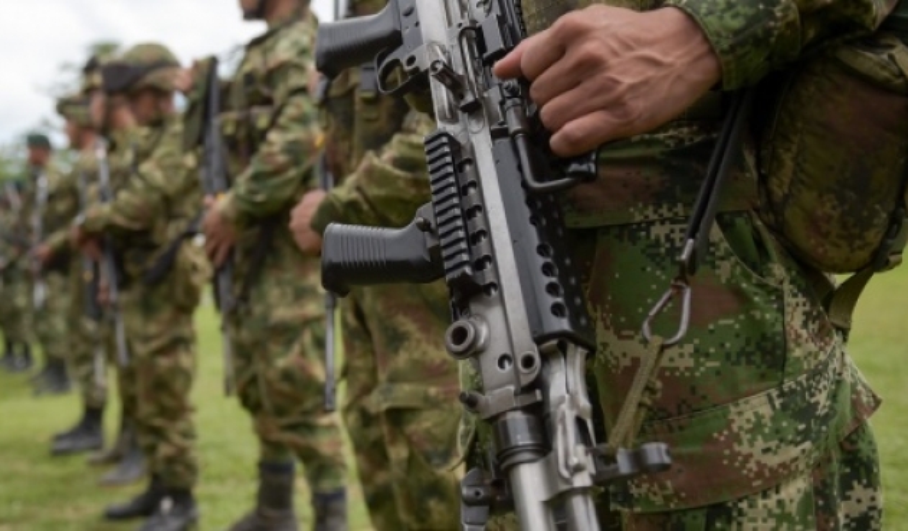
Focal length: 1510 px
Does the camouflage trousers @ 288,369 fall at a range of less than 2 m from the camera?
no
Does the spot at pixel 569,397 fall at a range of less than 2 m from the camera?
no
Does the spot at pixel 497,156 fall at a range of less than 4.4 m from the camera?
yes
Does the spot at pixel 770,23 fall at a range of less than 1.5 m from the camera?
no
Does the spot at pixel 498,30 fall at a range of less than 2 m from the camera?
no
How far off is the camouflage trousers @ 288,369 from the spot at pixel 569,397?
2094 mm
